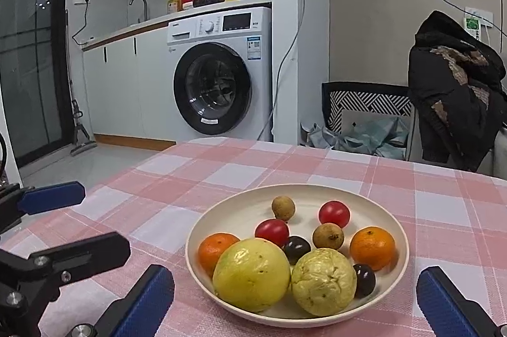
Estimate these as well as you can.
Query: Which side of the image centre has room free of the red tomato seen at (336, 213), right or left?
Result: left
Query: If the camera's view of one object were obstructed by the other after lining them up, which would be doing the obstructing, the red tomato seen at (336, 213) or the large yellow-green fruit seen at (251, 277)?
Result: the large yellow-green fruit
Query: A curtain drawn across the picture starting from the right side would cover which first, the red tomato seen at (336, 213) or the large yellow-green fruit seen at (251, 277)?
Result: the red tomato
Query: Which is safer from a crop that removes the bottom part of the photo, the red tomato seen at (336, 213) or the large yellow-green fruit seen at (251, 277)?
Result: the red tomato
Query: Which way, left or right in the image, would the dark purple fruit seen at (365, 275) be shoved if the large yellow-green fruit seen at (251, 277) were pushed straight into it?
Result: right
